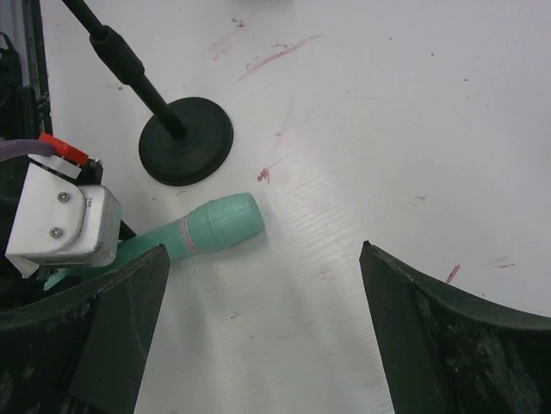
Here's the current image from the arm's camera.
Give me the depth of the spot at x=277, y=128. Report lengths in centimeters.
36.8 centimetres
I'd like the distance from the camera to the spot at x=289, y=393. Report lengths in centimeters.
26.9 centimetres
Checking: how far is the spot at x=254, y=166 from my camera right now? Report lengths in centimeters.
35.6 centimetres
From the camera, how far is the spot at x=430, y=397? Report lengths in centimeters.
8.3 centimetres
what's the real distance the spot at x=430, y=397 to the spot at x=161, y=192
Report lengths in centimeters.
33.5 centimetres
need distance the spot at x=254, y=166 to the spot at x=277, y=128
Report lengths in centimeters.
5.1 centimetres
